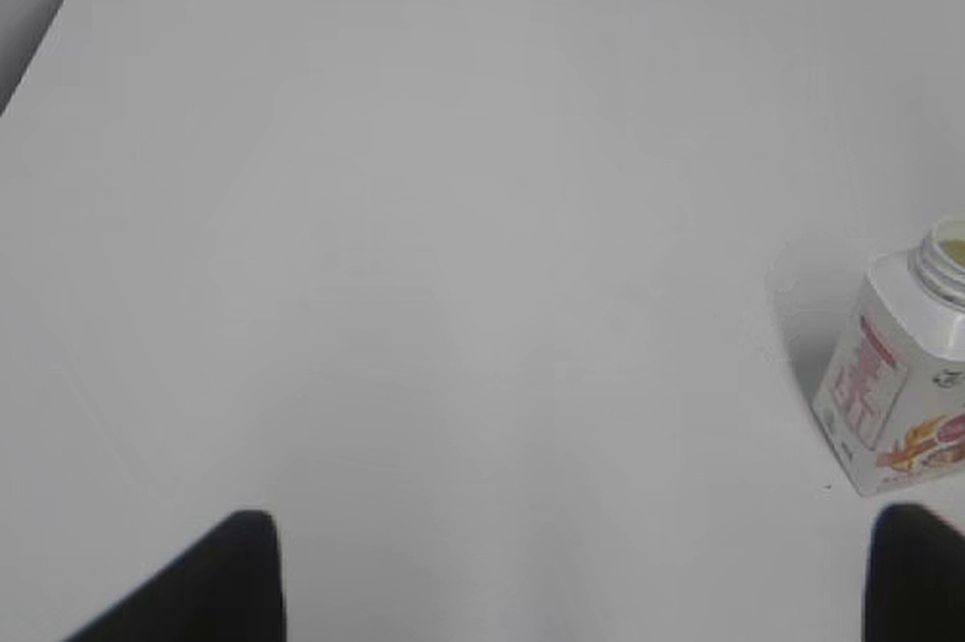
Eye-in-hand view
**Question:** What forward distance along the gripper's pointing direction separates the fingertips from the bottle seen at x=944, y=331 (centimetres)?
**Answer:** around 20.9 cm

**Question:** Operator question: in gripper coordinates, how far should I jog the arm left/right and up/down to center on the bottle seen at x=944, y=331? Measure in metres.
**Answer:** right by 0.132 m, then down by 0.053 m

